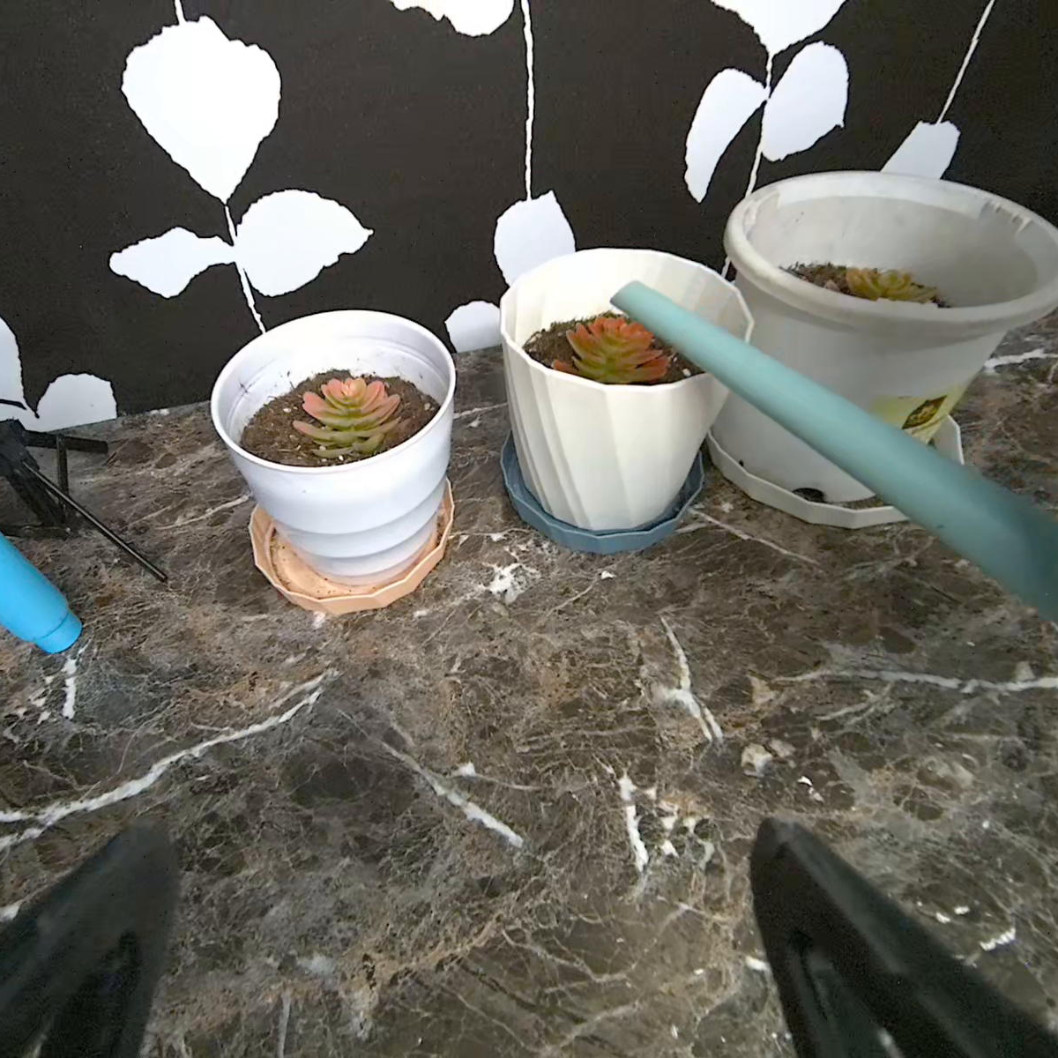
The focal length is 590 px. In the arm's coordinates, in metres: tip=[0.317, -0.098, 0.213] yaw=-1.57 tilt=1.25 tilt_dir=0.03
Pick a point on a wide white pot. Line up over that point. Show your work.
Wide white pot: at (353, 516)
Spot straight below the gripper: (495, 1021)
Gap right in the picture ≈ -0.063 m
Gap up in the picture ≈ 0.182 m
Picture right, in the arm's axes = (cos(yaw), sin(yaw)) = (cos(-1.57), sin(-1.57)) = (0.001, -1.000)
Picture up, in the arm's axes = (-sin(yaw), cos(yaw)) = (1.000, 0.001)
Move = gap right * picture right + gap up * picture up = -0.063 * (0.001, -1.000) + 0.182 * (1.000, 0.001) = (0.182, 0.063) m
New position = tip + move = (0.317, -0.098) + (0.182, 0.063) = (0.499, -0.035) m
Distance to move = sqrt(0.182^2 + 0.063^2) = 0.193 m
Lined up already (within 0.02 m)? 0.193 >= 0.02, so no
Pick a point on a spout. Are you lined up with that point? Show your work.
Spout: at (953, 509)
Spot straight below the gripper: (495, 1021)
Gap right in the picture ≈ 0.147 m
Gap up in the picture ≈ 0.095 m
Picture right, in the arm's axes = (cos(yaw), sin(yaw)) = (cos(-1.57), sin(-1.57)) = (0.001, -1.000)
Picture up, in the arm's axes = (-sin(yaw), cos(yaw)) = (1.000, 0.001)
Move = gap right * picture right + gap up * picture up = 0.147 * (0.001, -1.000) + 0.095 * (1.000, 0.001) = (0.095, -0.147) m
New position = tip + move = (0.317, -0.098) + (0.095, -0.147) = (0.412, -0.245) m
Distance to move = sqrt(0.095^2 + (-0.147)^2) = 0.175 m
Lined up (within 0.02 m)? 0.175 >= 0.02, so no
